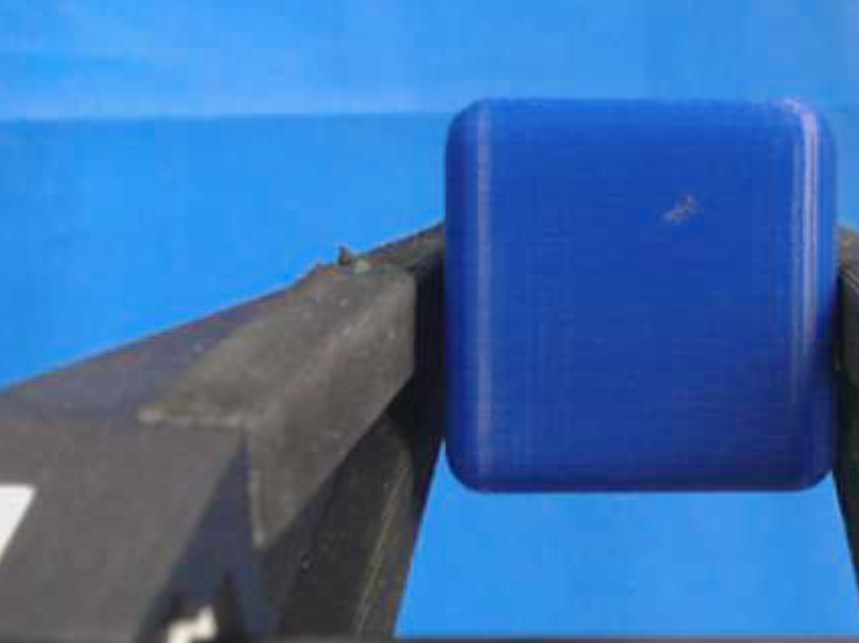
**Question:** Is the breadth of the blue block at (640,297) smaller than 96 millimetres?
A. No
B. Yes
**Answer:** B. Yes

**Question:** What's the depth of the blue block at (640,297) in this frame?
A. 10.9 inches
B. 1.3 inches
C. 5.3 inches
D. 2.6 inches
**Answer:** C. 5.3 inches

